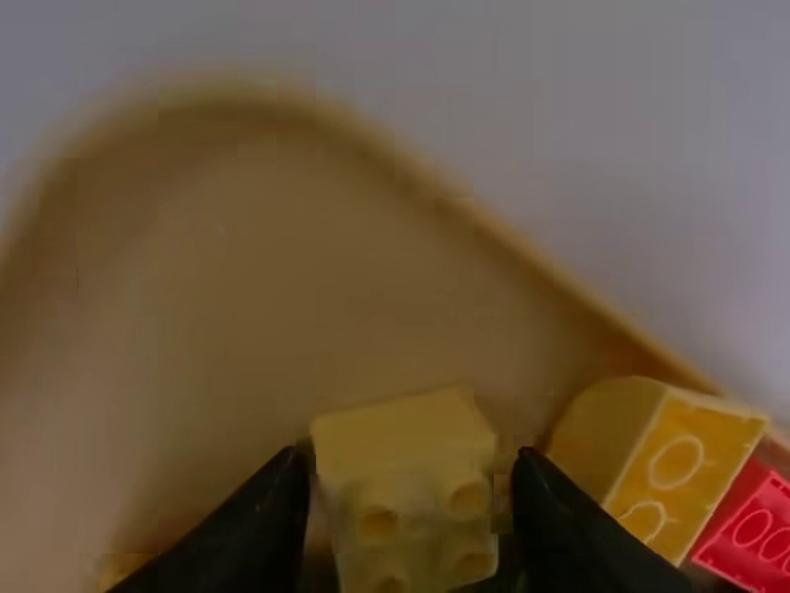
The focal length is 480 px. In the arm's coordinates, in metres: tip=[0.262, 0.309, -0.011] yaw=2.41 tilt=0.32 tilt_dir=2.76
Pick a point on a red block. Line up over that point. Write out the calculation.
Red block: pixel (742, 544)
Where the gripper would land: (408, 476)
Gap right in the image ≈ 0.100 m
Gap up in the image ≈ -0.047 m
Image right, in the arm's axes = (cos(yaw), sin(yaw)) = (cos(2.41), sin(2.41)) = (-0.744, 0.668)
Image up, in the arm's axes = (-sin(yaw), cos(yaw)) = (-0.668, -0.744)
Move = gap right × image right + gap up × image up = 0.100 × (-0.744, 0.668) + (-0.047) × (-0.668, -0.744) = (-0.043, 0.102) m
Target = tip + move = (0.262, 0.309) + (-0.043, 0.102) = (0.219, 0.411) m
Length of the move = √((-0.043)² + 0.102²) = 0.111 m
Lined up already (within 0.02 m)? 0.111 ≥ 0.02, so no
